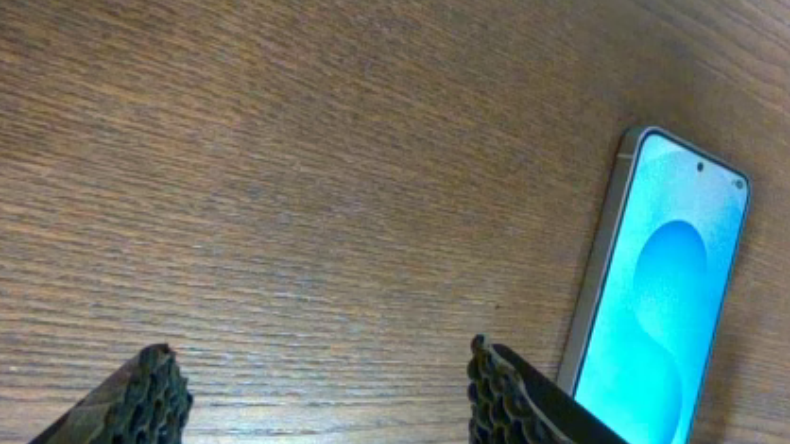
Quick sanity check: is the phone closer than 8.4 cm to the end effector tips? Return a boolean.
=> False
